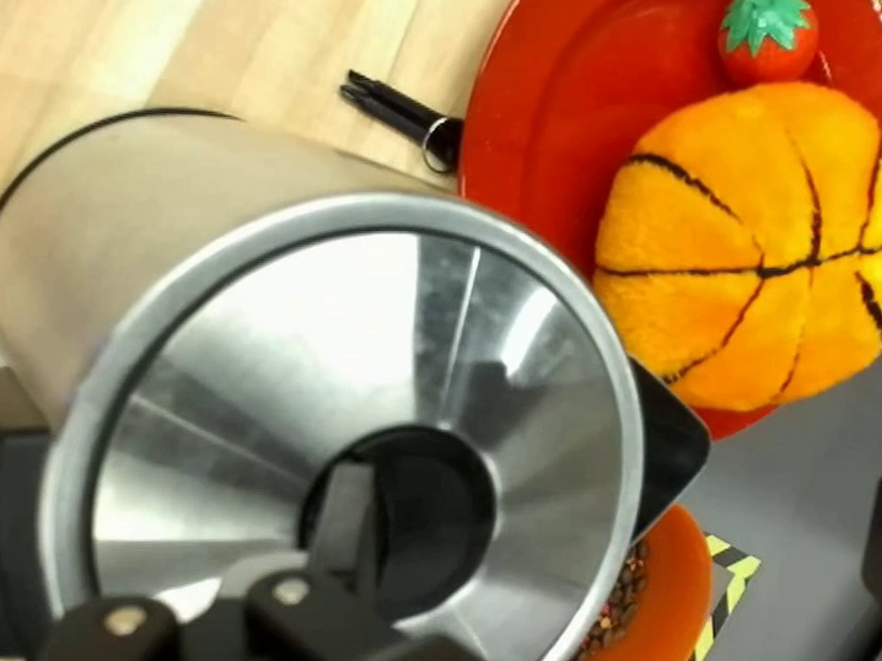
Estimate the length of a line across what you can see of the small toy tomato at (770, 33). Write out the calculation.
Physical size ≈ 4.4 cm
Endpoints: (719, 41), (819, 27)
Apparent size = sqrt((819 - 719)^2 + (41 - 27)^2) = 101 px
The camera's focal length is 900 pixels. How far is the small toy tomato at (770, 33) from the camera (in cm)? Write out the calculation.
Depth = focal length * physical size / apparent size = 900 * 4.4 / 101 = 39.2 cm
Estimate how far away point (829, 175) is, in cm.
35.7
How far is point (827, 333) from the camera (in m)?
0.376
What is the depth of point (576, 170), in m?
0.412
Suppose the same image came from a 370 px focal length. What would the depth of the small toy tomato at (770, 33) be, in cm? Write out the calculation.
Depth = focal length * physical size / apparent size = 370 * 4.4 / 101 = 16.1 cm
